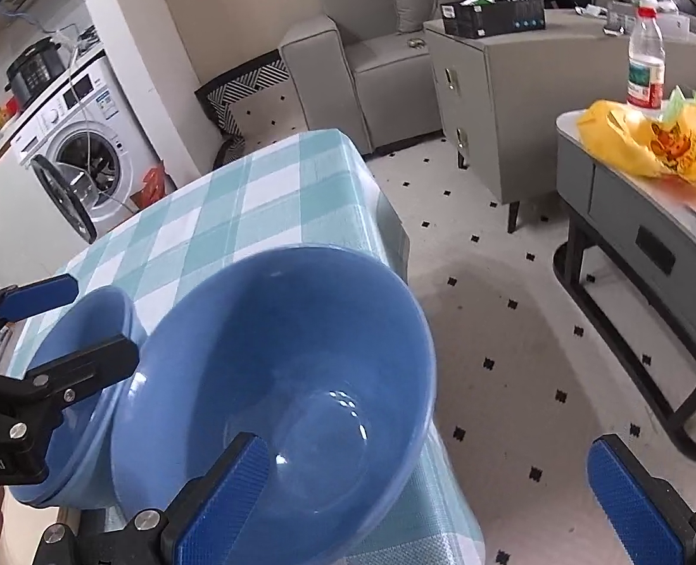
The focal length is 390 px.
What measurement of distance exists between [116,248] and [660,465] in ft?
3.208

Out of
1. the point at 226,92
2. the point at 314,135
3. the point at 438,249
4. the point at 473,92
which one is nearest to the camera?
the point at 314,135

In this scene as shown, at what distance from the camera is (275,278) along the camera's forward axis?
0.220 metres

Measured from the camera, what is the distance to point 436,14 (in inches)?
49.50

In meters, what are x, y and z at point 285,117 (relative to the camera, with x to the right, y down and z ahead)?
(-0.363, -0.883, 1.939)

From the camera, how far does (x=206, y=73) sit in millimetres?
1725

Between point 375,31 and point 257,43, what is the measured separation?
589mm

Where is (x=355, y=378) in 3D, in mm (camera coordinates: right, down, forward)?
(4, 52, 208)

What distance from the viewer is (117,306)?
0.260 meters

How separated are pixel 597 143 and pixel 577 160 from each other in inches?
4.13

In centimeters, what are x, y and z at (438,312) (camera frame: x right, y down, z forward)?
(19.4, 6.5, 81.5)

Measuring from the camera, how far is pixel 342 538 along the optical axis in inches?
3.94

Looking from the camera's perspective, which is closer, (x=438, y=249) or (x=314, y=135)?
(x=314, y=135)

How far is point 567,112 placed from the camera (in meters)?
0.641

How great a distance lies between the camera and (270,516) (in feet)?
0.576

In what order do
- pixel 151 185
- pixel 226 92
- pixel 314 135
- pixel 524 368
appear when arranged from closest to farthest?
1. pixel 314 135
2. pixel 524 368
3. pixel 151 185
4. pixel 226 92

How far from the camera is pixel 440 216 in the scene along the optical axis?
1.034m

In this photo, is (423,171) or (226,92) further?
(226,92)

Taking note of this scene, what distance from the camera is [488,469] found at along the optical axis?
1.827 feet

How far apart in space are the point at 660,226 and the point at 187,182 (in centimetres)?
166.9

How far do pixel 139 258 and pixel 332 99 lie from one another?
929 mm

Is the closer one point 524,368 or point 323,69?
point 524,368

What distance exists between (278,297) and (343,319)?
0.140 ft
